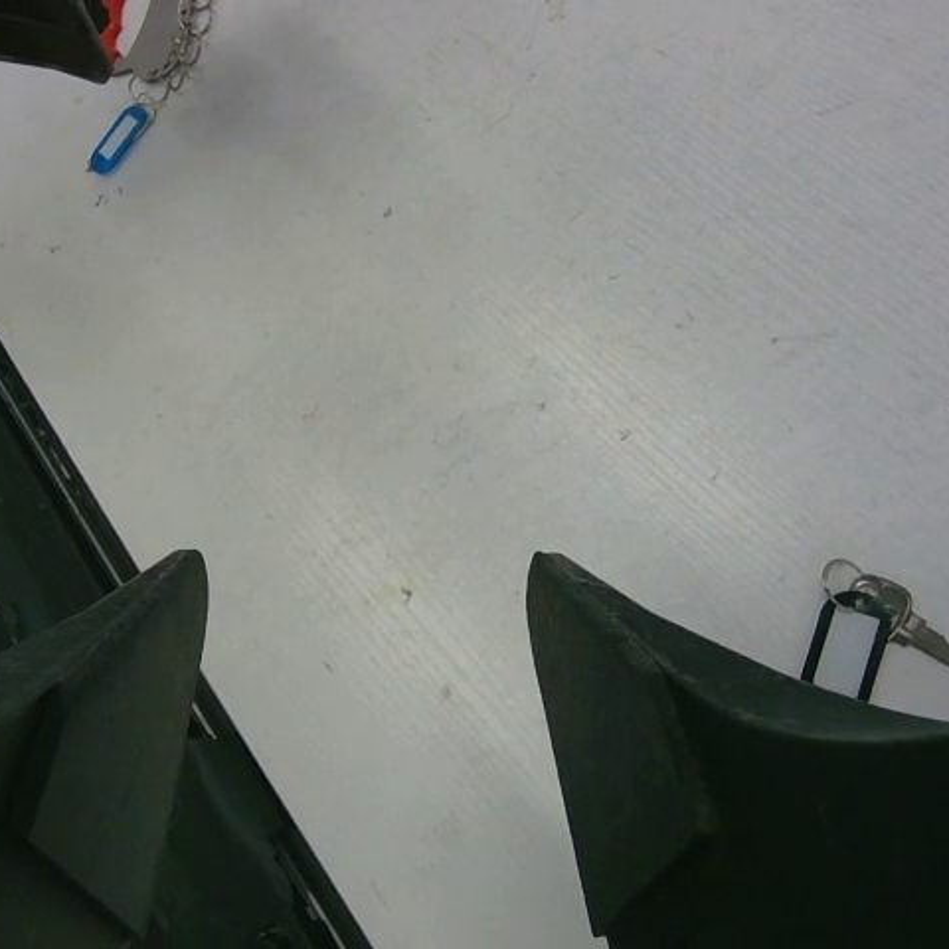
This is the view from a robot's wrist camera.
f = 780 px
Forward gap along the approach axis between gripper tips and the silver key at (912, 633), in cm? 4.9 cm in the pointing direction.
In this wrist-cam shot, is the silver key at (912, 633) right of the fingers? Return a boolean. true
